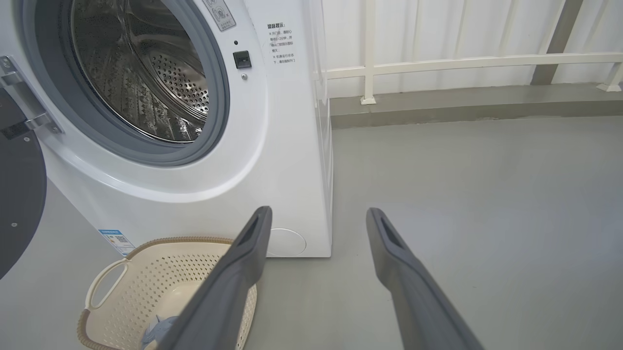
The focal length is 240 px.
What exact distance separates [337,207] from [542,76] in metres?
1.192

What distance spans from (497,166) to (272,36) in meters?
0.814

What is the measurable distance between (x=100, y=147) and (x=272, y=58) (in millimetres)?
375

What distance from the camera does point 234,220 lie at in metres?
0.487

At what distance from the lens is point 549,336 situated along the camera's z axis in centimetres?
37.4

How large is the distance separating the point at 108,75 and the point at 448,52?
1.155 m

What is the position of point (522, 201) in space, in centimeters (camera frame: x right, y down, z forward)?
(56.7, 7.4, 62.3)

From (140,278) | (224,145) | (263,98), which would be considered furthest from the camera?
(140,278)

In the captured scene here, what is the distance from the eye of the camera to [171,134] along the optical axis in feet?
1.649

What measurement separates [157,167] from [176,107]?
0.193 meters

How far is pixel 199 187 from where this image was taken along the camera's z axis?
1.509 feet

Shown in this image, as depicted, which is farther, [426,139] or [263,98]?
[426,139]

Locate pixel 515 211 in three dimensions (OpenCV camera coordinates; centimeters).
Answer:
(52.3, 9.8, 59.7)

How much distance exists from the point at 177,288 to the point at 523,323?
690 millimetres

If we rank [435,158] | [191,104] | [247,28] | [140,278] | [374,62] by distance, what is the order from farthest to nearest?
[374,62] > [435,158] > [191,104] > [140,278] > [247,28]

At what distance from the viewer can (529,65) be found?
1.038m

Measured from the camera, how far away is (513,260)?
494mm

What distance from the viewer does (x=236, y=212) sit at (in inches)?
18.57

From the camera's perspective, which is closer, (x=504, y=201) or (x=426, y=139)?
(x=504, y=201)

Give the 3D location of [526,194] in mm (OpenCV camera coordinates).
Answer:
(592, 58, 638)

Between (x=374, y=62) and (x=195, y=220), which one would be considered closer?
(x=195, y=220)

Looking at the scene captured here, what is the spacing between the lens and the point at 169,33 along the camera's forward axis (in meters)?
0.539

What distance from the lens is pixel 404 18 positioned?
94.0 centimetres
